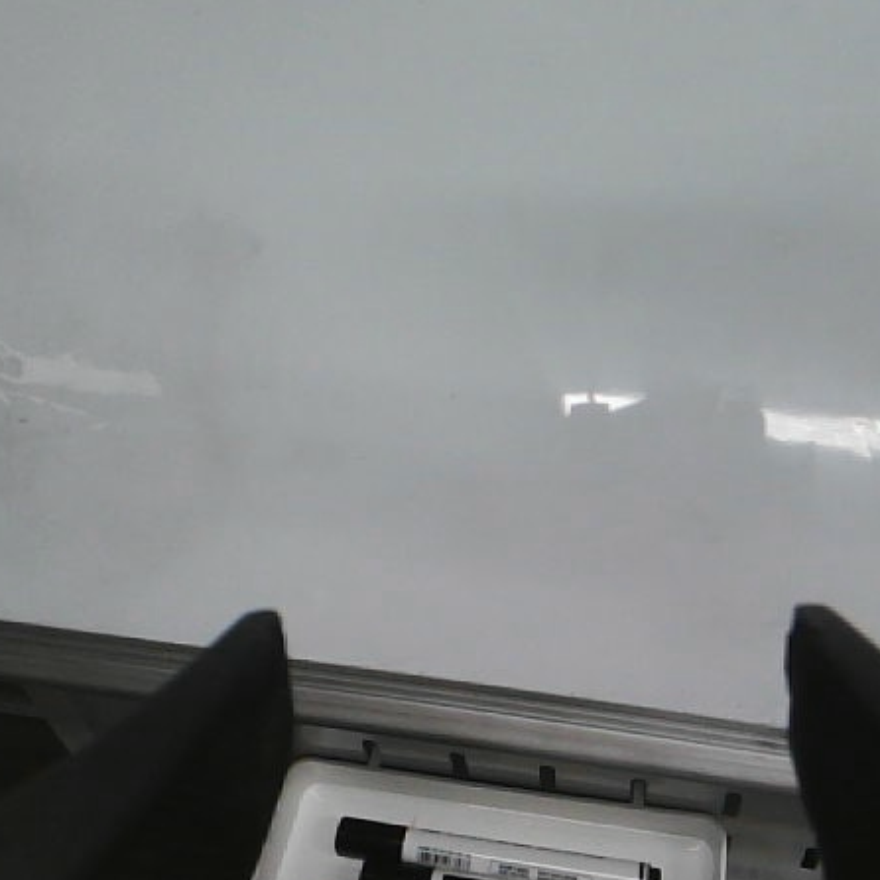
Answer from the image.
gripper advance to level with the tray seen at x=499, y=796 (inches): 10
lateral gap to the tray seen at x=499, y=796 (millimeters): 18 to the left
